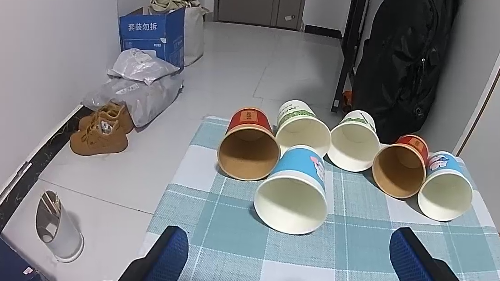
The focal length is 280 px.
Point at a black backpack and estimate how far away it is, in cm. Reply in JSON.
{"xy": [406, 58], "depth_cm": 54.3}
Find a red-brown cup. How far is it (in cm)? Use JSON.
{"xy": [249, 151], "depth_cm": 35.8}
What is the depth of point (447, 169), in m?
0.30
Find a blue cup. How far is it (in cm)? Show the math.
Position in the image: (293, 194)
Endpoints: (271, 172), (327, 214)
Apparent size = sqrt((327 - 271)^2 + (214 - 172)^2) = 70 px
Real size ≈ 6.8 cm
Distance = focal length * real size / apparent size = 280 * 6.8 / 70 = 27.2 cm
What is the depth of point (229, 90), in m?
1.41
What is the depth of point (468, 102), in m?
0.47
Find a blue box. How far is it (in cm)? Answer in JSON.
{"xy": [152, 35], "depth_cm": 116.7}
